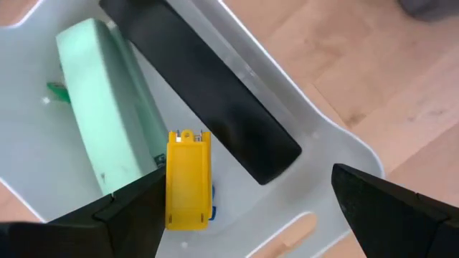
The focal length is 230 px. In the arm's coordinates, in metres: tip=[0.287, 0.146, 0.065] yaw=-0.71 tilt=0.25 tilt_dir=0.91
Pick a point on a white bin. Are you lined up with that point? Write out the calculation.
White bin: pixel (301, 122)
Going straight down, the gripper lands at: (245, 146)
Error right in the image ≈ 0.042 m
Error up in the image ≈ 0.019 m
Image right, in the arm's axes = (cos(yaw), sin(yaw)) = (cos(-0.71), sin(-0.71)) = (0.758, -0.652)
Image up, in the arm's axes = (-sin(yaw), cos(yaw)) = (0.652, 0.758)
Move = error right × image right + error up × image up = 0.042 × (0.758, -0.652) + 0.019 × (0.652, 0.758) = (0.044, -0.013) m
Goal = tip + move = (0.287, 0.146) + (0.044, -0.013) = (0.331, 0.133) m
Length of the move = √(0.044² + (-0.013)²) = 0.046 m
Lined up (within 0.02 m)? 0.046 ≥ 0.02, so no
